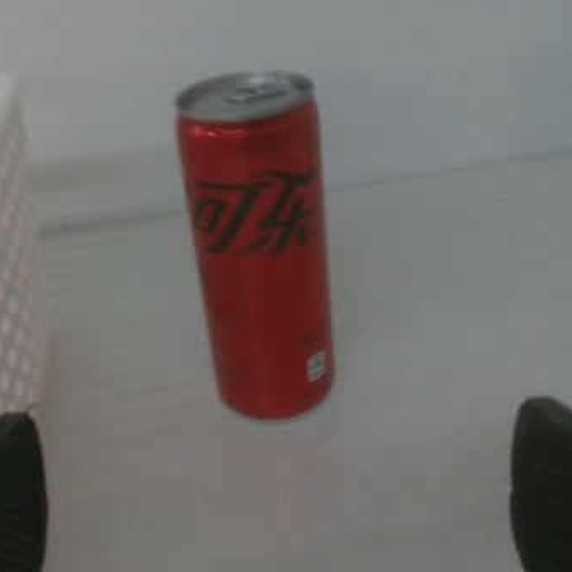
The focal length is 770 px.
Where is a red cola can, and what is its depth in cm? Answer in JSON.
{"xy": [246, 112], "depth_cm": 27.3}
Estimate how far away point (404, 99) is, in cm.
54.4
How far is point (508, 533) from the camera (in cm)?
29.1
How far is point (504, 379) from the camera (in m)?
0.367
